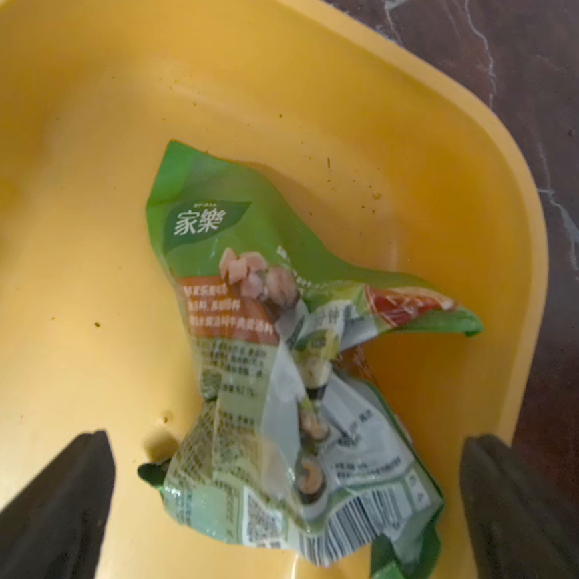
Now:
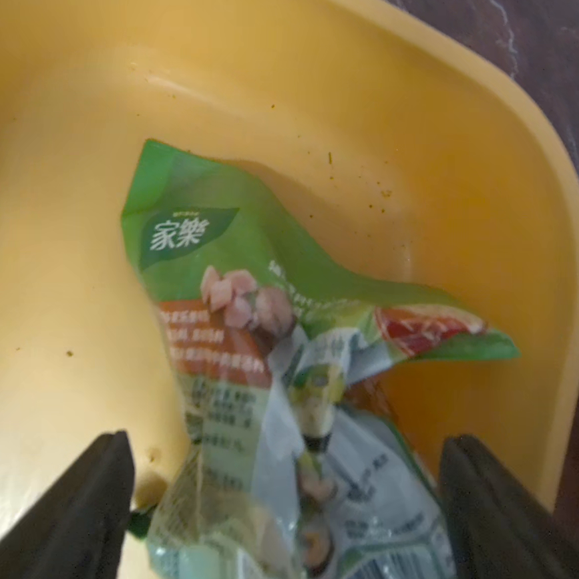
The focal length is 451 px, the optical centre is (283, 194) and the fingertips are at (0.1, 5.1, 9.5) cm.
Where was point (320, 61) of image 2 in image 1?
[325, 81]
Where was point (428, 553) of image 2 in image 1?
[403, 490]
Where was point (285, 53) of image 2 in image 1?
[295, 73]
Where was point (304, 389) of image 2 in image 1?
[304, 351]
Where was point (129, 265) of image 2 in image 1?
[153, 248]
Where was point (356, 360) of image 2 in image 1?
[349, 328]
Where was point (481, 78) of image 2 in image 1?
[459, 102]
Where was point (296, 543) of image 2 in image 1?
[295, 472]
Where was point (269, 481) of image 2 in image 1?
[275, 420]
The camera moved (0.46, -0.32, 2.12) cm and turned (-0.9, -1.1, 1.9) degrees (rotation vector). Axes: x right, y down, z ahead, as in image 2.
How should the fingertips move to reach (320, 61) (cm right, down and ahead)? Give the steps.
Match in image 1: (325, 81)
Lens distortion: small, but non-square pixels can throw off triangulation
Depth ≈ 11.5 cm
Right of the camera ≈ 1.0 cm
Down from the camera ≈ -3.2 cm
Offset = (right, down, depth) − fingertips = (1.0, -3.2, 11.5) − (0.1, 5.1, 9.5) = (0.9, -8.3, 2.0) cm
If I closed now, would that point be between the fingertips? no
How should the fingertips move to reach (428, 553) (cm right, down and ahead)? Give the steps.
Match in image 1: (403, 490)
Lens distortion: small
With the camera's turn undone = (403, 490) rotated by (0.9, 1.1, -1.9) degrees = (421, 477)
Parallax in y = 477 − 553 = -76 px
Pixels from centre = 477 − 194 = 283 px
Depth = (focal length × move down − pixels from centre × move ahead) / parallax = (451 × (-0.32) − 283 × 2.12) / (-76) = (-144.32 − 599.96) / (-76) = -744.28 / (-76) = 9.8 cm
Right of the camera ≈ 3.2 cm
Down from the camera ≈ 7.3 cm
Offset = (right, down, depth) − fingertips = (3.2, 7.3, 9.8) − (0.1, 5.1, 9.5) = (3.1, 2.2, 0.3) cm
If I closed now, would that point be between the fingertips? no
